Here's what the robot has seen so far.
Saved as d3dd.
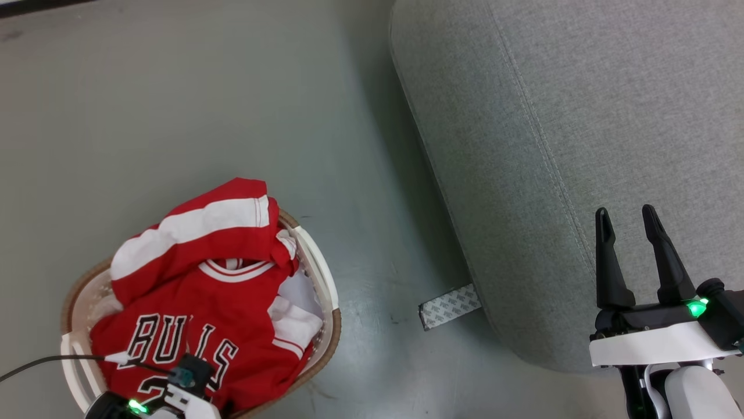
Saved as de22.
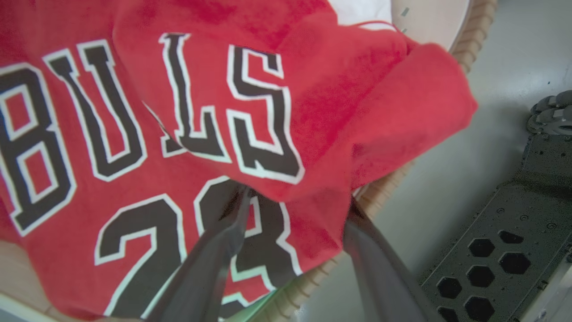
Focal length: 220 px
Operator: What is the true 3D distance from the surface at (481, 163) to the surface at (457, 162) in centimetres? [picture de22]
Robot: 4.8 cm
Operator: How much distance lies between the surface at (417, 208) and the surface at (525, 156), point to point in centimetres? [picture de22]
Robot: 17.1 cm
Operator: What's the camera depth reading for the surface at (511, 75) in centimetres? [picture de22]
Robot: 30.9 cm
